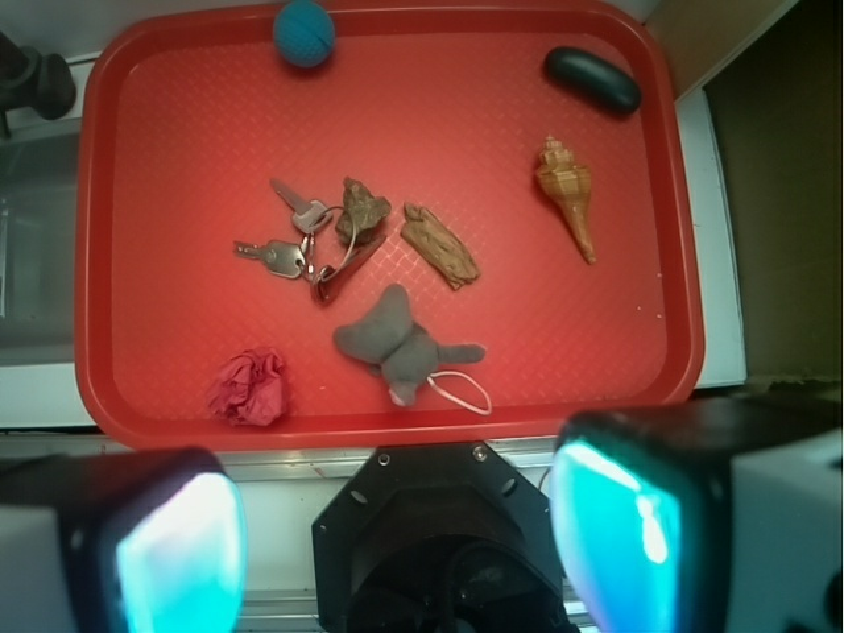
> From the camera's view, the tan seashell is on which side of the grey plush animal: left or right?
right
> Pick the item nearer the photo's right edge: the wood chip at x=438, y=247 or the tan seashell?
the tan seashell
